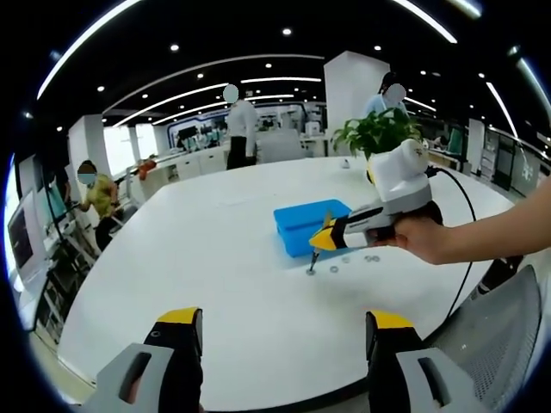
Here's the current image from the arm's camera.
**Question:** Any potted plant in view?
**Answer:** Yes.

**Question:** Compute the depth of the blue container in camera coordinates. Give it in inches.
**Answer:** 17.7 inches.

**Question:** Roughly how far is the point at (151, 172) from the point at (176, 106) in the actual scene in inches?
**Answer:** 128.6 inches.

